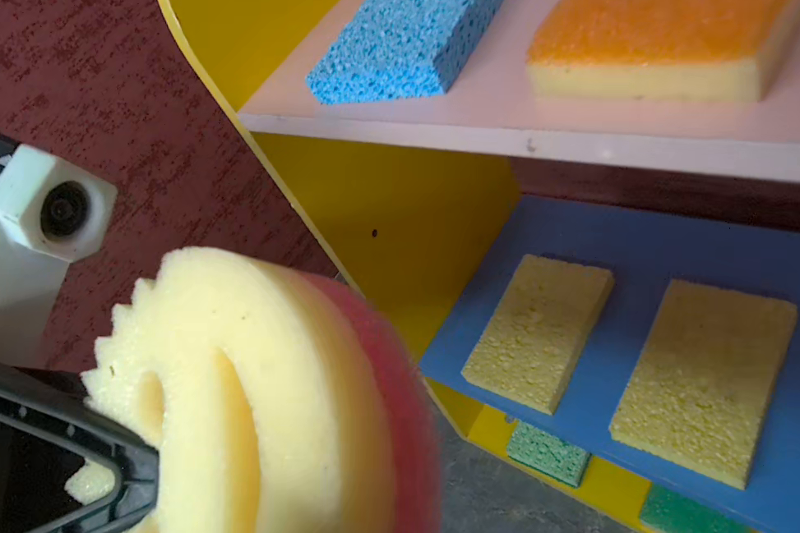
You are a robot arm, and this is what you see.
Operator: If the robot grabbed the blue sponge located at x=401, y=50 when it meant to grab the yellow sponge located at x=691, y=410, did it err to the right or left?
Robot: left
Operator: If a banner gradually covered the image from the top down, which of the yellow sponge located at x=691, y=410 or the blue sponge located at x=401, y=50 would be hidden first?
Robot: the blue sponge
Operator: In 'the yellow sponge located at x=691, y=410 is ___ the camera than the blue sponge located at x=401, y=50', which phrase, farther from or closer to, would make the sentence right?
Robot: farther from
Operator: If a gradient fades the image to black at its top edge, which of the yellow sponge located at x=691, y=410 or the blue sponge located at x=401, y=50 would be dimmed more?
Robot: the blue sponge
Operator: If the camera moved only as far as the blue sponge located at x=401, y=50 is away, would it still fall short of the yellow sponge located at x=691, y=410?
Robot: yes
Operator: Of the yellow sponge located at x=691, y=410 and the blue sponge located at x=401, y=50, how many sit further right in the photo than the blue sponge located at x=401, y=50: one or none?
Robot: one
